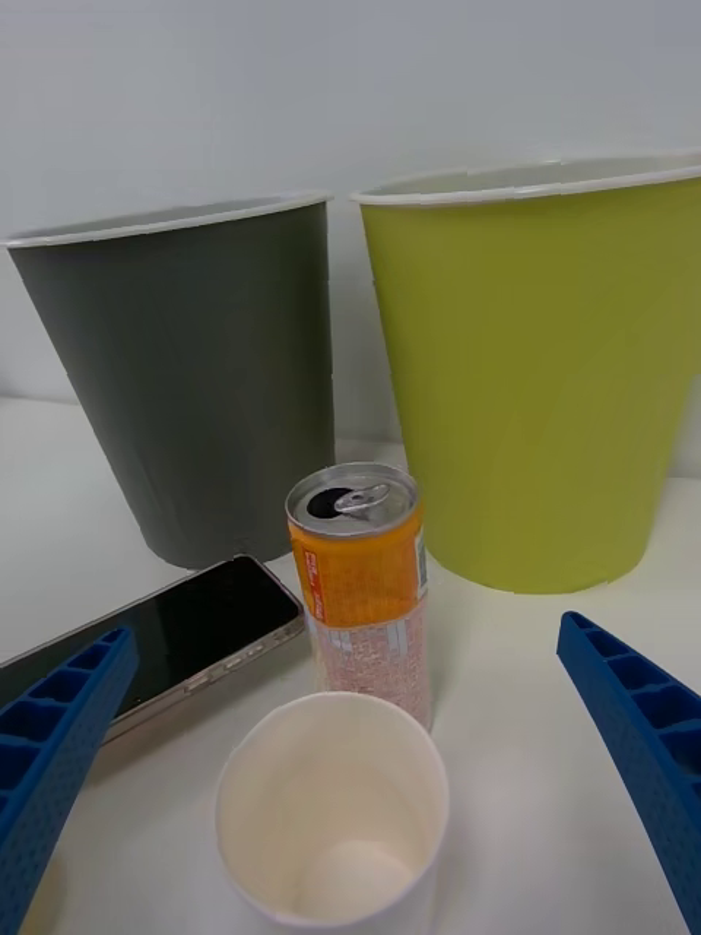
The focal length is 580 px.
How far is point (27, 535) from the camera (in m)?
0.481
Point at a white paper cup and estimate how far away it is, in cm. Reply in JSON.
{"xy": [339, 813], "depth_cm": 22.4}
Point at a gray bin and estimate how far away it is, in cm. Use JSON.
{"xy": [208, 368], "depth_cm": 32.2}
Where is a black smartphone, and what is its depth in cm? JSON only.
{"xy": [197, 631], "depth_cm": 29.9}
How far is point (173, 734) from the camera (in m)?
0.292
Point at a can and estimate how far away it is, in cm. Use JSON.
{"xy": [358, 550], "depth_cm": 20.4}
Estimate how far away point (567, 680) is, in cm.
29.3
